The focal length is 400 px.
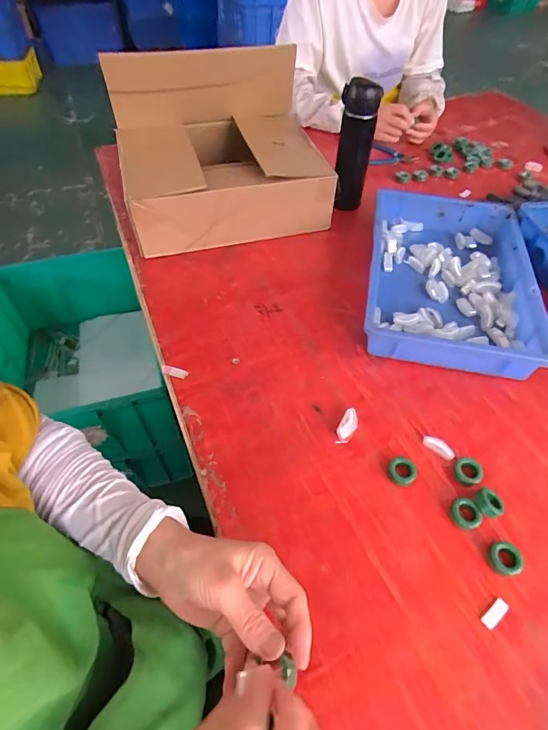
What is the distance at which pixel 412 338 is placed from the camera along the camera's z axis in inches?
20.33

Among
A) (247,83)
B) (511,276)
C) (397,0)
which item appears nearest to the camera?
(511,276)

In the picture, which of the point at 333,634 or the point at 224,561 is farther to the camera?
the point at 333,634

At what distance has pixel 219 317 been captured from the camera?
24.41 inches

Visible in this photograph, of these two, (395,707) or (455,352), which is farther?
(455,352)

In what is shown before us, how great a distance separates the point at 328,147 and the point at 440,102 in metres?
0.33

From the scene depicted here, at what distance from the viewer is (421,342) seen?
51.6 centimetres

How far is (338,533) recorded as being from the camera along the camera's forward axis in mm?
420

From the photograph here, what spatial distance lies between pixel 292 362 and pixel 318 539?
0.766ft

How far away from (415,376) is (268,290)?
266mm

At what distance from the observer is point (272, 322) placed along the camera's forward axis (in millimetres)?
607

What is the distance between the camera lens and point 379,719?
1.084ft

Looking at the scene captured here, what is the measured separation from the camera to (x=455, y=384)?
0.54 m

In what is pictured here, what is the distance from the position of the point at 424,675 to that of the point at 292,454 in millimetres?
231

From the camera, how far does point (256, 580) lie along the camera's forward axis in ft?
1.04

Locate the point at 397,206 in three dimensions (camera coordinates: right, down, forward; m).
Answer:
(0.225, -0.288, 0.723)

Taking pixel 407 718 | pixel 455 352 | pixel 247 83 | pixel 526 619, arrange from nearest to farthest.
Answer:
pixel 407 718 → pixel 526 619 → pixel 455 352 → pixel 247 83

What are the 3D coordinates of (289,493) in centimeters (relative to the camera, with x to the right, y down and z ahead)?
(1.8, 14.3, 45.3)

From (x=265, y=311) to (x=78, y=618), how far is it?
0.43m

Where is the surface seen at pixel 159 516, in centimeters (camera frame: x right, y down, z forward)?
(-9.5, 12.6, 34.1)

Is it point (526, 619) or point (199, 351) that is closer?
point (526, 619)

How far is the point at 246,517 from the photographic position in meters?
0.44

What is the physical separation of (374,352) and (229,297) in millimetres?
243
